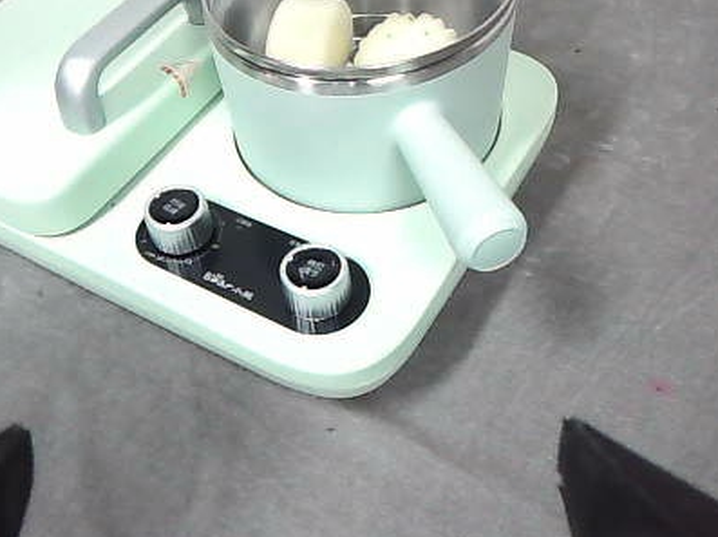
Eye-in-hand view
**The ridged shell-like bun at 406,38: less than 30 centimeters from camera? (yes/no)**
No.

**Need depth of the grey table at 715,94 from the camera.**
54.7 centimeters.

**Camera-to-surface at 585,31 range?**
59.8 centimeters.

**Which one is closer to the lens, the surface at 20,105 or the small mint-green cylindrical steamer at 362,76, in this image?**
The small mint-green cylindrical steamer at 362,76.

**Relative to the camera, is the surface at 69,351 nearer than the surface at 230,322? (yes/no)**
No.

